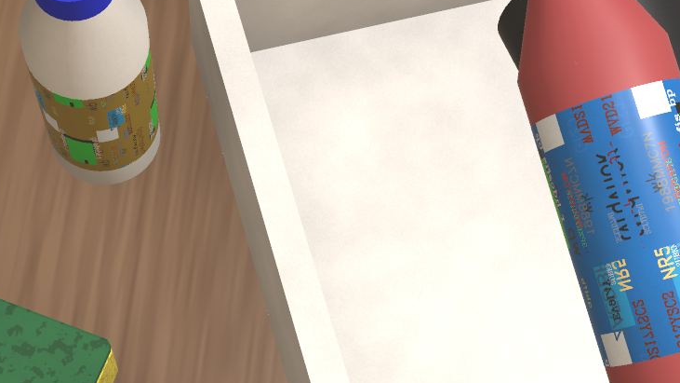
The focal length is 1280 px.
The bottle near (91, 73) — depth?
~0.474 meters.
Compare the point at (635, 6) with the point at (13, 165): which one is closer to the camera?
The point at (635, 6).
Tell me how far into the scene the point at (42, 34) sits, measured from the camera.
~0.465 meters.
